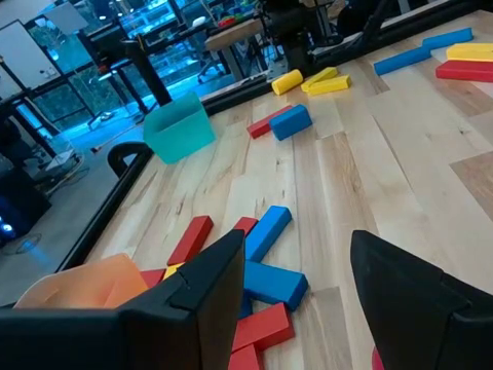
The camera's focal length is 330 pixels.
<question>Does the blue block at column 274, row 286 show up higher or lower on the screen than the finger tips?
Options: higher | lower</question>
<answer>lower</answer>
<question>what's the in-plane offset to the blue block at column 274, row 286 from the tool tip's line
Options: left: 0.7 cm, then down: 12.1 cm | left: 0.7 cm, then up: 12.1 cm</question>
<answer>left: 0.7 cm, then down: 12.1 cm</answer>
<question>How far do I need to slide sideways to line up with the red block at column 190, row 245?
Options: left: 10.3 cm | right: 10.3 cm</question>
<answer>left: 10.3 cm</answer>
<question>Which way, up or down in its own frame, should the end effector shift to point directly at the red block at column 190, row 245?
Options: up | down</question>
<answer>down</answer>
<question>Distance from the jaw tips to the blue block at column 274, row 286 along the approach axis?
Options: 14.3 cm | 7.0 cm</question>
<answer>14.3 cm</answer>
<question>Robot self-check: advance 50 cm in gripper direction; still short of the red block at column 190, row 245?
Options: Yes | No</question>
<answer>No</answer>
